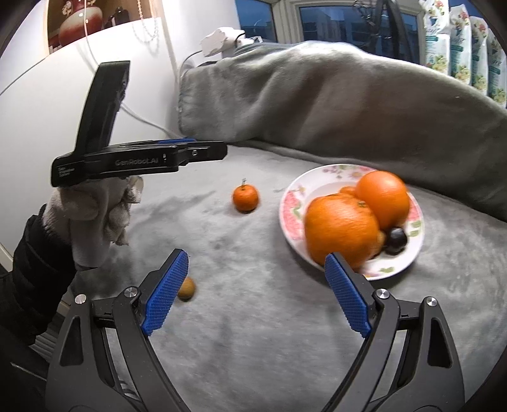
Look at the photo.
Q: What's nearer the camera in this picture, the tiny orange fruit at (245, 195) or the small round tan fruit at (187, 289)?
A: the small round tan fruit
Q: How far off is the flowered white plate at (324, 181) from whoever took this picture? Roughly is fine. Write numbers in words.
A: ten inches
